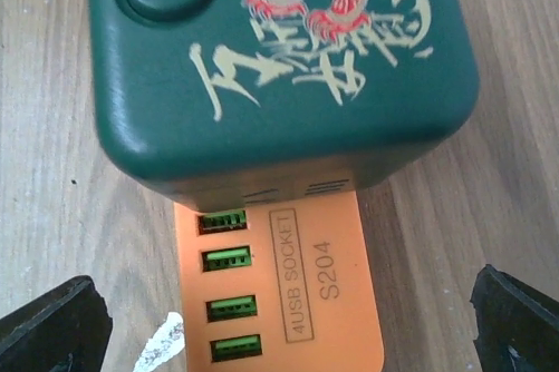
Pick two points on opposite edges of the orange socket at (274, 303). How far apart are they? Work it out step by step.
Actual span ~ 4.8 cm
Edges: (183, 311), (373, 295)
Span in pixels = sqrt((373 - 183)**2 + (311 - 295)**2) = 191 px
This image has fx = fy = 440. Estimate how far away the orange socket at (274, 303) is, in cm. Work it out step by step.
Depth = focal length * actual span / span in pixels = 440 * 4.8 / 191 = 11.1 cm
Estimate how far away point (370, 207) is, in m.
0.148
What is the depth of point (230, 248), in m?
0.112
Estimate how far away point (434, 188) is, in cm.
15.0
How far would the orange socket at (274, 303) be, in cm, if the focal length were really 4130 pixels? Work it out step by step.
Depth = focal length * actual span / span in pixels = 4130 * 4.8 / 191 = 103.8 cm
